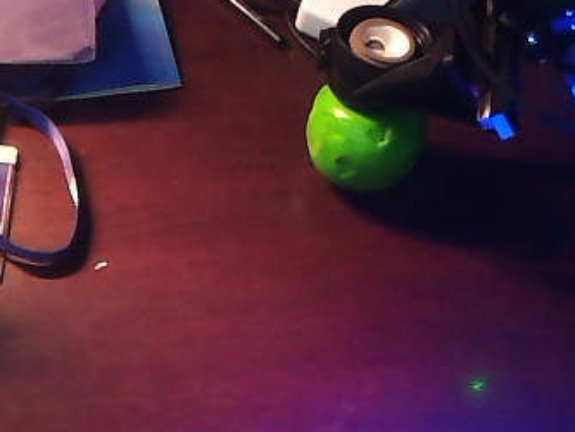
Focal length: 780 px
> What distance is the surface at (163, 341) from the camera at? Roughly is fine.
478mm
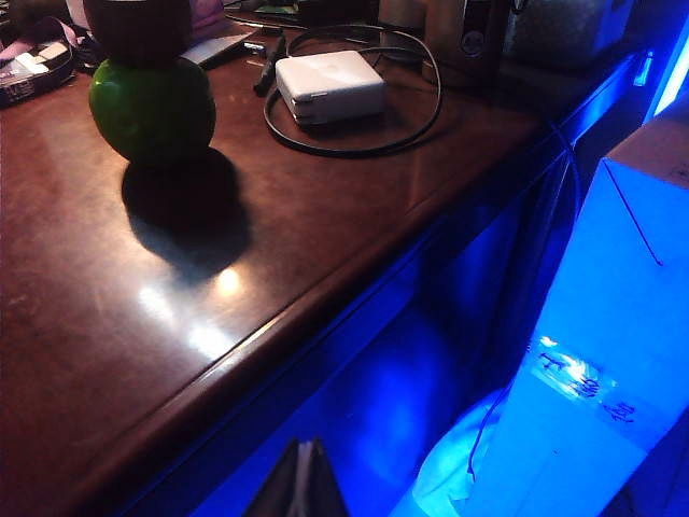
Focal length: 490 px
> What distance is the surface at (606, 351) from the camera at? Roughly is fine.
368mm
